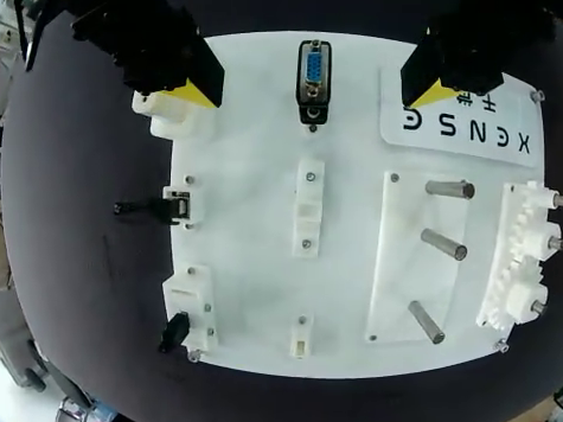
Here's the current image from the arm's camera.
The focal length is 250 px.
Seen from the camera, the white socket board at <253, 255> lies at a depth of 16.0 centimeters.
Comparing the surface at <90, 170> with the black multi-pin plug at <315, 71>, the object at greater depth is the surface at <90, 170>.
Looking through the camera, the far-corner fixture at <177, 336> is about 12.9 centimeters away.
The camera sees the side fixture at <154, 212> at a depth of 11.4 centimeters.
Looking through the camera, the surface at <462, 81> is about 5.5 centimeters away.
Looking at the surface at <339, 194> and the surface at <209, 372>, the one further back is the surface at <209, 372>.
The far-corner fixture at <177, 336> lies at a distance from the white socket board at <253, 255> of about 7.3 centimeters.
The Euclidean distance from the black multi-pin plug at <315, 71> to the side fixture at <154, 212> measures 10.1 centimeters.
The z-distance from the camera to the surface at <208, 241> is 16.2 centimeters.
